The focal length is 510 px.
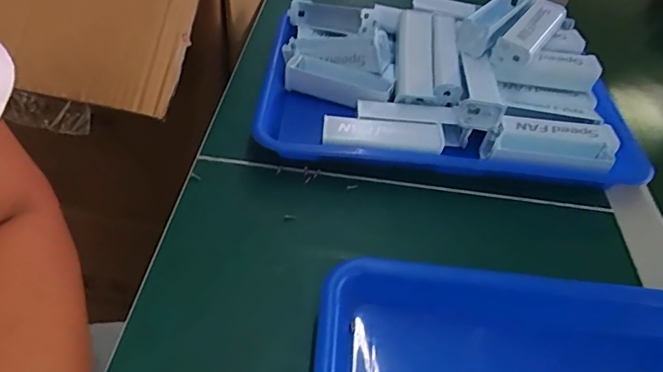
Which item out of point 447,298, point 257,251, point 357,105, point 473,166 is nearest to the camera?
point 447,298

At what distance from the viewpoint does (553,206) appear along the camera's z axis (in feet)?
1.387

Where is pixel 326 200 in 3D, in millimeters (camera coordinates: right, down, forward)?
(-4, 12, 409)

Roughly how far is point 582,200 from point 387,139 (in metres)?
0.169

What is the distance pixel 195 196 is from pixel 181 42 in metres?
0.149

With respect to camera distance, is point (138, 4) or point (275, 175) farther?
point (138, 4)

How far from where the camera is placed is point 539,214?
1.383ft

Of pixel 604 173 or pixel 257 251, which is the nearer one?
pixel 257 251

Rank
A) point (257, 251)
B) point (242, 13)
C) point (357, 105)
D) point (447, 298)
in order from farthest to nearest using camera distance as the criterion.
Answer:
1. point (242, 13)
2. point (357, 105)
3. point (257, 251)
4. point (447, 298)

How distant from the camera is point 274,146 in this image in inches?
16.41

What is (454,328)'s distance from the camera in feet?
1.085

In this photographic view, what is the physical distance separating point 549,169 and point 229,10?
343 millimetres

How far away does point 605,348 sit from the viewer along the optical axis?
0.332 m

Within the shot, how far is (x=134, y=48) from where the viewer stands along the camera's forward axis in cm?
44.6

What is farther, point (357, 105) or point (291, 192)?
point (357, 105)

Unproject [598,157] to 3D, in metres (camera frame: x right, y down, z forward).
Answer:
(0.221, -0.024, 0.428)

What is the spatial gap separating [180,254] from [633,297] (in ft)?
1.007

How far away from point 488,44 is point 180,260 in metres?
0.338

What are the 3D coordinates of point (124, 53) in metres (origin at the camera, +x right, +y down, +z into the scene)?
(-0.180, -0.115, 0.445)

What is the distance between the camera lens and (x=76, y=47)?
1.467 feet

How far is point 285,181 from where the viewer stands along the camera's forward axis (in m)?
0.419

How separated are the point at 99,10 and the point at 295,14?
0.194 meters

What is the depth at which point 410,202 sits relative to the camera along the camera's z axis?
41.7 cm
